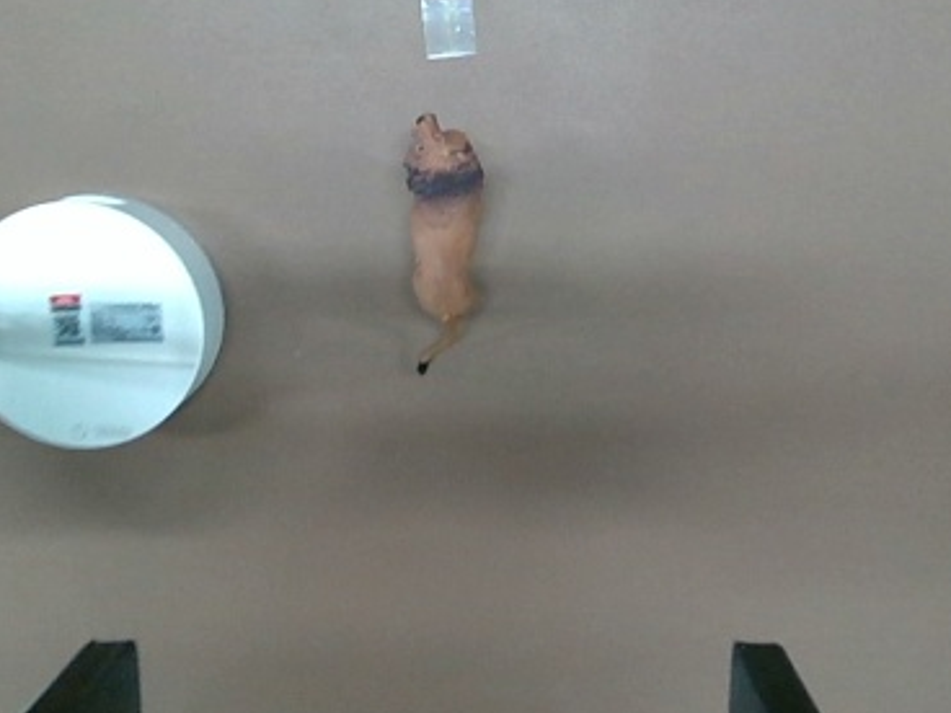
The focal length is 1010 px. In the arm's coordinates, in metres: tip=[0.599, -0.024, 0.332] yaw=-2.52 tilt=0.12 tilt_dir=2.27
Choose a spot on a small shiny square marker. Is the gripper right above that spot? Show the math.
Small shiny square marker: at (445, 11)
Spot straight below the gripper: (472, 290)
Offset right in the picture ~ -0.012 m
Offset up in the picture ~ 0.126 m
Picture right, in the arm's axes = (cos(yaw), sin(yaw)) = (cos(-2.52), sin(-2.52)) = (-0.813, -0.582)
Picture up, in the arm's axes = (-sin(yaw), cos(yaw)) = (0.582, -0.813)
Move = offset right * picture right + offset up * picture up = -0.012 * (-0.813, -0.582) + 0.126 * (0.582, -0.813) = (0.083, -0.095) m
New position = tip + move = (0.599, -0.024) + (0.083, -0.095) = (0.682, -0.119) m
Length of the move = sqrt(0.083**2 + (-0.095)**2) = 0.126 m
Lined up (within 0.02 m)? 0.126 >= 0.02, so no
